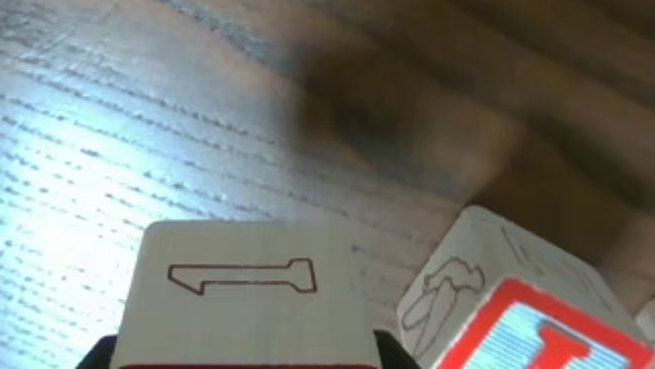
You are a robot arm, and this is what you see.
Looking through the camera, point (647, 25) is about 5.1 in away.
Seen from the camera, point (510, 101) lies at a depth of 5.3 in.
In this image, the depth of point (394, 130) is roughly 5.4 in.
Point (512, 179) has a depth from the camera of 5.5 in.
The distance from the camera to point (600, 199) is 5.6 in.
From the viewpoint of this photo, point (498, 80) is 5.2 in away.
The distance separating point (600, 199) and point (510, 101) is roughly 1.1 in.
